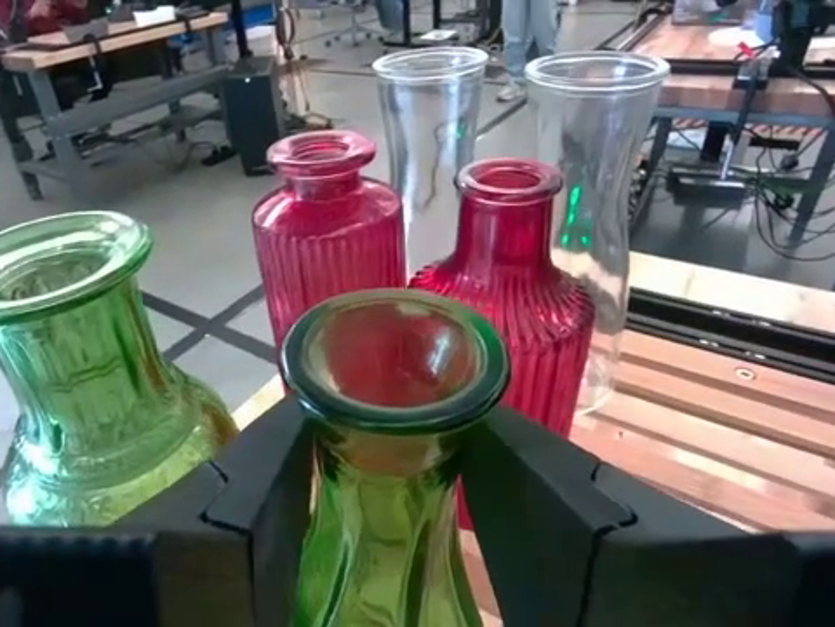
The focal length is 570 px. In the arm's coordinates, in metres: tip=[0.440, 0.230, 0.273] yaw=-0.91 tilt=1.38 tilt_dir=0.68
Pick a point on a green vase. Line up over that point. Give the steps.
Green vase: pixel (66, 377)
Where the gripper would land: (393, 416)
Gap right in the picture ≈ -0.073 m
Gap up in the picture ≈ 0.019 m
Picture right, in the arm's axes = (cos(yaw), sin(yaw)) = (cos(-0.91), sin(-0.91)) = (0.614, -0.790)
Picture up, in the arm's axes = (-sin(yaw), cos(yaw)) = (0.790, 0.614)
Move = gap right · picture right + gap up · picture up = -0.073 · (0.614, -0.790) + 0.019 · (0.790, 0.614) = (-0.030, 0.069) m
New position = tip + move = (0.440, 0.230) + (-0.030, 0.069) = (0.410, 0.299) m
Distance to move = √((-0.030)² + 0.069²) = 0.075 m
Lined up already (within 0.02 m)? 0.075 ≥ 0.02, so no
